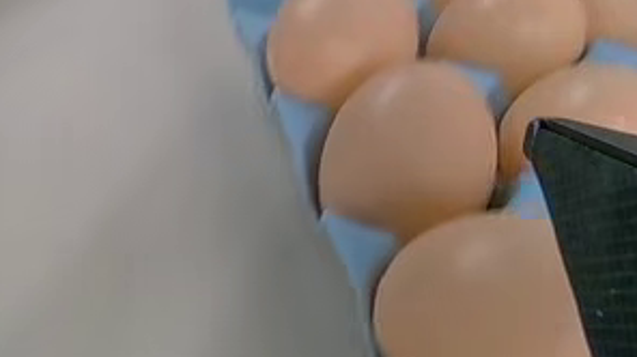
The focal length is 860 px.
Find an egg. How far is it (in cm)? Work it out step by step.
Pixel: (409, 155)
Opposite edges: (323, 151), (496, 151)
Apparent size = 496 − 323 = 173 px
Physical size ≈ 4.0 cm
Distance from the camera = focal length × physical size ÷ apparent size = 860 × 4.0 ÷ 173 = 19.9 cm
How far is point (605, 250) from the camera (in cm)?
8.6
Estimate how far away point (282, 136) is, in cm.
26.9
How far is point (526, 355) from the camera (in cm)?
15.3
